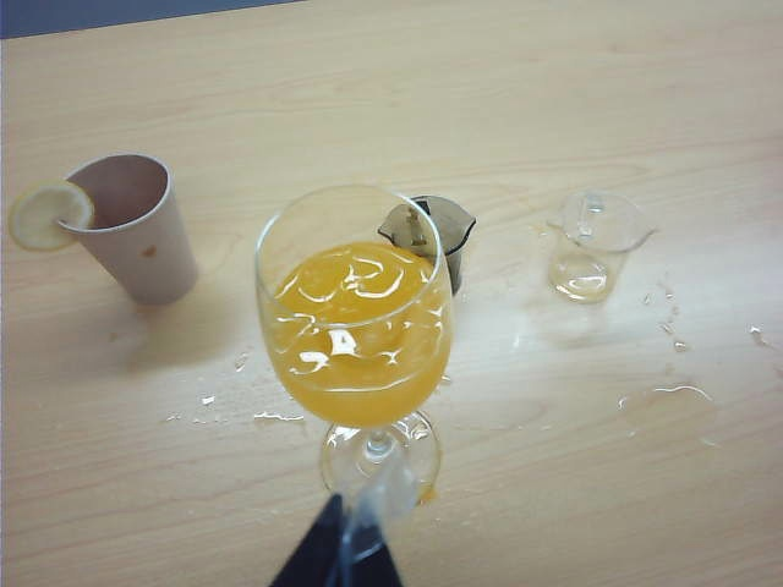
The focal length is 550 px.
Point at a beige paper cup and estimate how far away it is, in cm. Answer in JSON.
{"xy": [137, 237], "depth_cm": 35.8}
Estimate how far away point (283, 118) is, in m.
0.553
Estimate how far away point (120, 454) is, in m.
0.356
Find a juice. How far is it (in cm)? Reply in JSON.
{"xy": [360, 333], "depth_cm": 20.2}
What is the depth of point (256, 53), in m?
0.622
